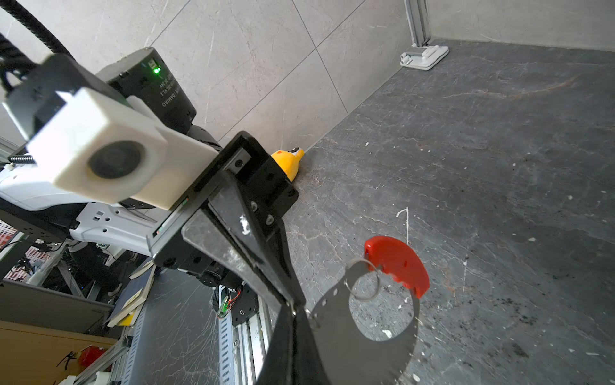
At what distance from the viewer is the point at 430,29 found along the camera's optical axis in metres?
0.62

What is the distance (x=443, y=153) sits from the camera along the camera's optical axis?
404 millimetres

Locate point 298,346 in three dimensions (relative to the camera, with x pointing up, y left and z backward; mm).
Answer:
(-46, -2, -69)

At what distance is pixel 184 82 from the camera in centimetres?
56.0

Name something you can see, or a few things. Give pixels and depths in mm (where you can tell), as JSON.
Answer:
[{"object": "round dark lens", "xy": [116, 159], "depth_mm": 92}, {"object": "keyring", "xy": [364, 280]}, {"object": "black motor", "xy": [156, 90], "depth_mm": 164}, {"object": "green light", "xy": [155, 70], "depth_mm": 161}]

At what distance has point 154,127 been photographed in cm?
10.5

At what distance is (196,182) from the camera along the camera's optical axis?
5.94 inches

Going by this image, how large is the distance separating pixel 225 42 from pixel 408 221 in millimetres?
570

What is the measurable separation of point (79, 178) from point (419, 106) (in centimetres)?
58.7

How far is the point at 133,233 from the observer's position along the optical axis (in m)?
0.38

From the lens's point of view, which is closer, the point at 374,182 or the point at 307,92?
the point at 374,182

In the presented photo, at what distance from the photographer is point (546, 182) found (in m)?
0.29

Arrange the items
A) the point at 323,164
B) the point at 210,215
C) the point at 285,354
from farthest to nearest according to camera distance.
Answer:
the point at 323,164, the point at 210,215, the point at 285,354

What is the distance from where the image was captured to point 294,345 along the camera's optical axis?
0.07m

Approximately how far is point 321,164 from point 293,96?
0.723ft

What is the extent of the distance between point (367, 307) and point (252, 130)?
546mm

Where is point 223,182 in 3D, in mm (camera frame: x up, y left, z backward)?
(7, 49, -149)

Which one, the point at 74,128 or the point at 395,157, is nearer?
the point at 74,128
